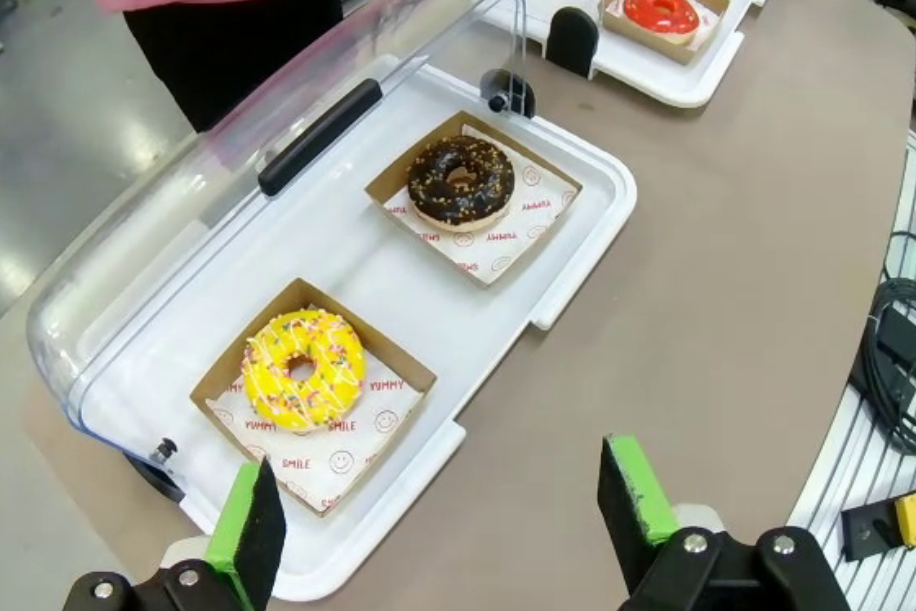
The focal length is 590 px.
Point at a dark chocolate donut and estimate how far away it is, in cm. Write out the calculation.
Location: (464, 200)
Opposite edges: (409, 181), (513, 181)
Size in the image = 513 - 409 = 104 px
Real size ≈ 9.0 cm
Depth = focal length * real size / size in the image = 590 * 9.0 / 104 = 51.1 cm
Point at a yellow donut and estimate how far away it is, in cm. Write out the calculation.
Location: (319, 337)
Opposite edges: (244, 370), (364, 370)
Size in the image = 364 - 244 = 120 px
Real size ≈ 9.1 cm
Depth = focal length * real size / size in the image = 590 * 9.1 / 120 = 44.7 cm
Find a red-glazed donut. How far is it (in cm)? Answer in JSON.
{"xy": [663, 12], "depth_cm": 60.2}
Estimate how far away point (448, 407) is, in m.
0.430
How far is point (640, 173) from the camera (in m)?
0.535
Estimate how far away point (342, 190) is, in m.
0.542
